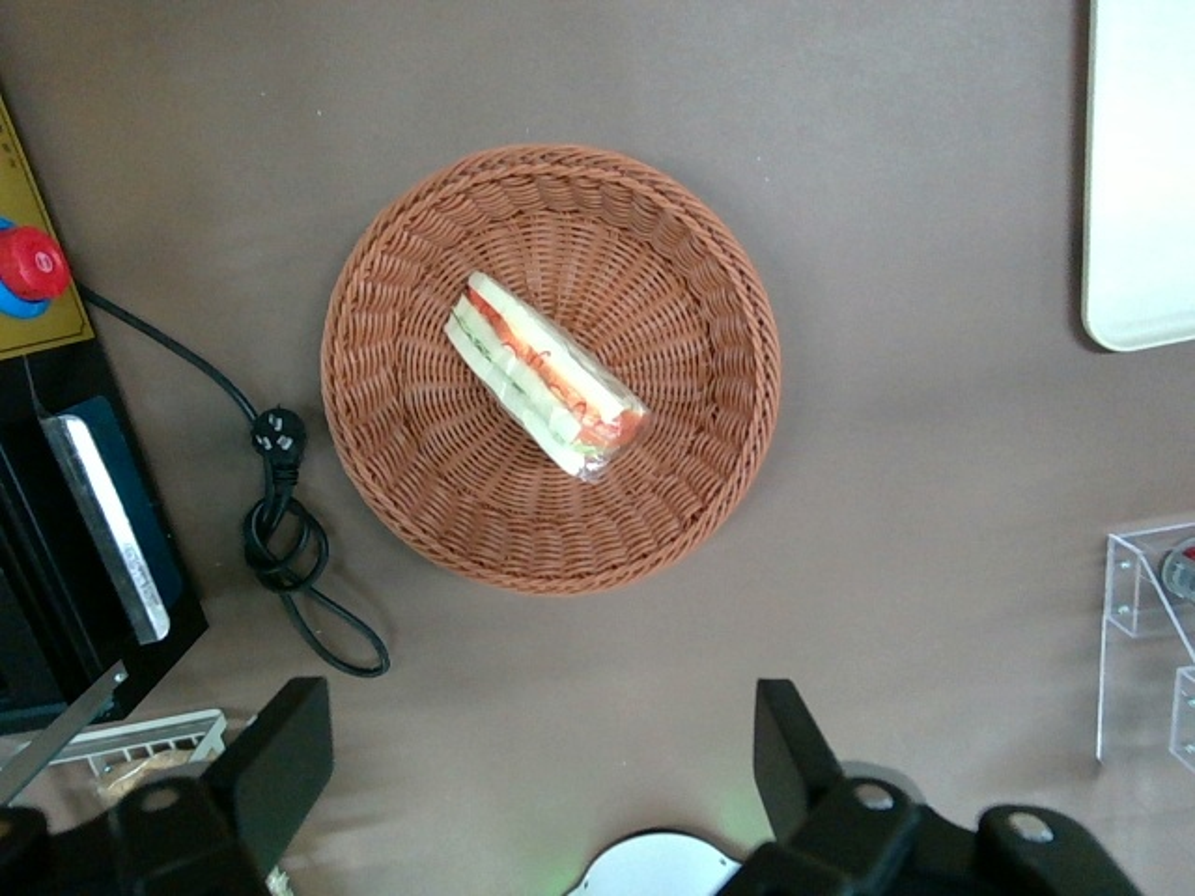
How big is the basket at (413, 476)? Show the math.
Actual size ≈ 29.3 cm
Edges: (322, 370), (779, 370)
Size in the image = 779 − 322 = 457 px
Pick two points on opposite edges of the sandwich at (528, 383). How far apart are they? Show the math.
Actual size ≈ 5.5 cm
Edges: (506, 409), (568, 339)
Size in the image = √((568 − 506)² + (409 − 339)²) = 94 px
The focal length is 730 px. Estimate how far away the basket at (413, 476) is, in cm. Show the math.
Distance = focal length × actual size ÷ size in the image = 730 × 29.3 ÷ 457 = 46.8 cm
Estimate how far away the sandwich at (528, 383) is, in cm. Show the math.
Distance = focal length × actual size ÷ size in the image = 730 × 5.5 ÷ 94 = 42.7 cm
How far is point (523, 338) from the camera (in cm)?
43.0
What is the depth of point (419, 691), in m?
0.600
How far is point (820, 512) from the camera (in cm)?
55.8
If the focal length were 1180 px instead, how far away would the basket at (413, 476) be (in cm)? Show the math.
Distance = focal length × actual size ÷ size in the image = 1180 × 29.3 ÷ 457 = 75.7 cm
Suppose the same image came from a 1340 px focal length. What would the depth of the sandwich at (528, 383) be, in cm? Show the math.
Distance = focal length × actual size ÷ size in the image = 1340 × 5.5 ÷ 94 = 78.4 cm
